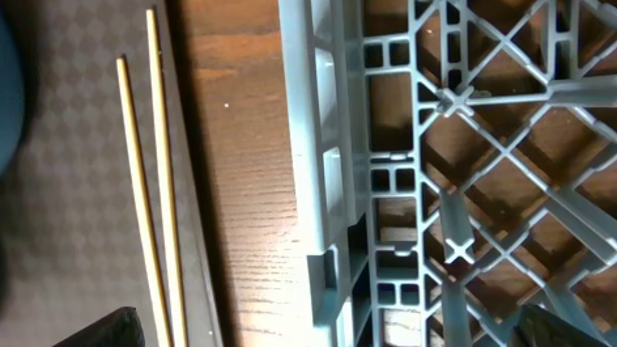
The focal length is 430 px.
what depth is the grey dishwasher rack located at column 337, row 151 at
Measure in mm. Around 181 mm
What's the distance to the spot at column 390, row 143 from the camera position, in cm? Around 24.1 cm
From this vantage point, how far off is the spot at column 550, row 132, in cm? Around 21.9 cm
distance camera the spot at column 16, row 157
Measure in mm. Around 318 mm
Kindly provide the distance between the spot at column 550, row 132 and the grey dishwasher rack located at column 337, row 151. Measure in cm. Around 12.1 cm
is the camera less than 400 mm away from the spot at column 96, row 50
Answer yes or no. Yes
